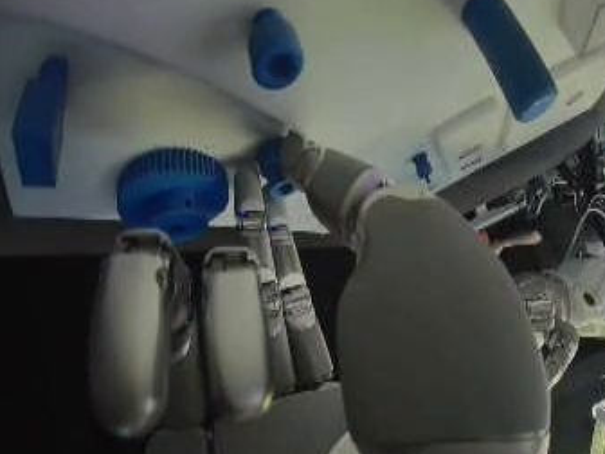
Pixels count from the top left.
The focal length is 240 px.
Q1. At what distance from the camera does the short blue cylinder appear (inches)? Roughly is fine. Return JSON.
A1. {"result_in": 2}

